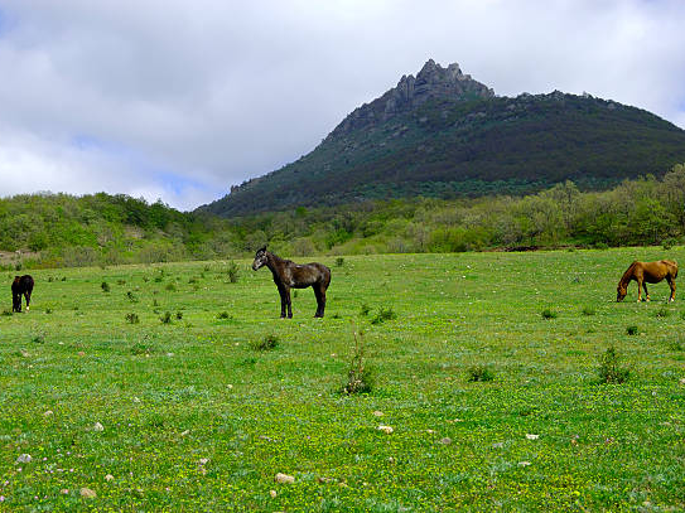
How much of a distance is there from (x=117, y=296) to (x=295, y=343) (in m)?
23.4

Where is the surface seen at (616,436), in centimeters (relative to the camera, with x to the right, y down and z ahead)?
(374, 246, 618)

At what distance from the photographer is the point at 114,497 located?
4.98 meters

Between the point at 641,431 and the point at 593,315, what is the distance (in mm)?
13667

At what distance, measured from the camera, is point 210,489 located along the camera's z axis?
5.09m

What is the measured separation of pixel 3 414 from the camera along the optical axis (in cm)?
786

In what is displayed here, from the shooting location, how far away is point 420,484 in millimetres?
5135

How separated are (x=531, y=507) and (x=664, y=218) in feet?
285

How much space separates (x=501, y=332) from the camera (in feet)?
51.7

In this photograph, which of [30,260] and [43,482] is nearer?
[43,482]

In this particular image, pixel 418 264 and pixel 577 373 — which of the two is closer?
pixel 577 373

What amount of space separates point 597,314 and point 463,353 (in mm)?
9615

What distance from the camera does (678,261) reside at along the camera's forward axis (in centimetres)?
3313

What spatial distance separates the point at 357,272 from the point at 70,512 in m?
37.0

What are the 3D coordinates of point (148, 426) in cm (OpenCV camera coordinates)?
(-307, 270, 724)

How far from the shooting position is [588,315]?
18463mm

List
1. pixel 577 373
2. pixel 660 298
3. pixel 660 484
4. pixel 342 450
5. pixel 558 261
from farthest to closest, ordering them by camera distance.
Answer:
pixel 558 261 → pixel 660 298 → pixel 577 373 → pixel 342 450 → pixel 660 484

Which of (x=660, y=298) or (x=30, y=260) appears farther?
(x=30, y=260)

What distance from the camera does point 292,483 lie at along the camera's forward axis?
17.2 feet

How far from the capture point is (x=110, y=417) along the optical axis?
25.0ft

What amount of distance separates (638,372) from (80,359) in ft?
45.0

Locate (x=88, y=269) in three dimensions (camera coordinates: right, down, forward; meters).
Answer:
(-29.49, 1.49, 53.36)

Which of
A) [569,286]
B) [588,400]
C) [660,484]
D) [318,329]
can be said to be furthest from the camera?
[569,286]
